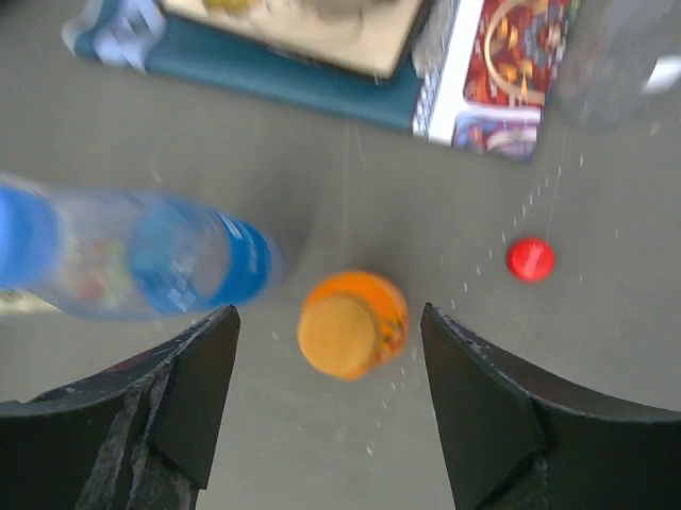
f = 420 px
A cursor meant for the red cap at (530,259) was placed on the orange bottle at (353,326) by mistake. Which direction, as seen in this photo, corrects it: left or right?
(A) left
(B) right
B
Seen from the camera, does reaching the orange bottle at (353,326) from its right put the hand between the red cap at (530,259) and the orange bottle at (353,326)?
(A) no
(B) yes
B
